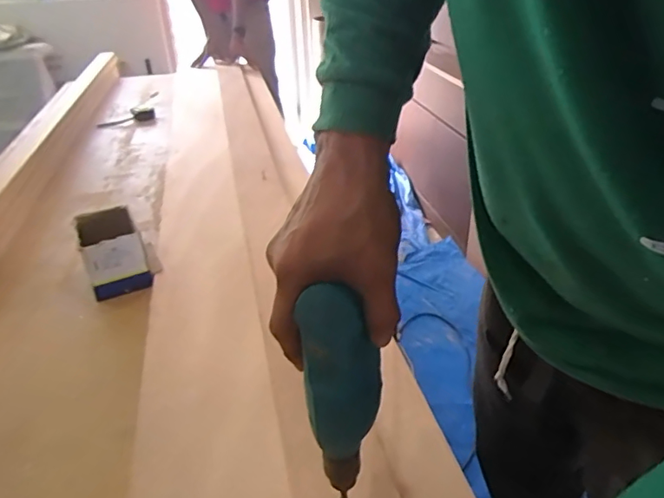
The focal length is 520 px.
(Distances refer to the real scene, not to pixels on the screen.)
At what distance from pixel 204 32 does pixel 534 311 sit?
2.459m

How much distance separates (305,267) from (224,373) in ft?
1.315

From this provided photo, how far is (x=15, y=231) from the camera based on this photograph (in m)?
1.042

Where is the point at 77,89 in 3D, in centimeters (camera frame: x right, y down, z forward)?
(-90.6, -56.8, 185.4)

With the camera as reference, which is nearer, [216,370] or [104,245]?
[216,370]

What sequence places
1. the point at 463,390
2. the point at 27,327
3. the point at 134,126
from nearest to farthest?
the point at 27,327
the point at 463,390
the point at 134,126

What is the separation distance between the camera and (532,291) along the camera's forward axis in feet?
1.340

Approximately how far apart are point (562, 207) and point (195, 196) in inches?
39.76

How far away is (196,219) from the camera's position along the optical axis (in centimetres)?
107.9

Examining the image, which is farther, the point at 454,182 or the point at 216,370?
the point at 454,182

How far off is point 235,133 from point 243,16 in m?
1.141

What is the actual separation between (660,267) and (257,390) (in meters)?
0.535

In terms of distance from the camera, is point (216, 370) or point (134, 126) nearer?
point (216, 370)

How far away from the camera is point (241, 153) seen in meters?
1.357

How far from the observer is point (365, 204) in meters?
0.348

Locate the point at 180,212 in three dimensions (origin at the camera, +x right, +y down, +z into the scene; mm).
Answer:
(-325, -79, 1111)

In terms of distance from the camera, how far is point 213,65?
2383mm

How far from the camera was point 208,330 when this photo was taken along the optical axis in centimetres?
76.6

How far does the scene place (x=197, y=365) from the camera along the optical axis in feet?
2.327

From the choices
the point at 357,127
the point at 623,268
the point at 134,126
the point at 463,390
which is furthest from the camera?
the point at 134,126

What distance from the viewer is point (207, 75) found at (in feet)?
7.413

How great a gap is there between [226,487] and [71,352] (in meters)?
0.354

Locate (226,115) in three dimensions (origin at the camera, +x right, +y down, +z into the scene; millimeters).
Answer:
(-323, -411, 1595)
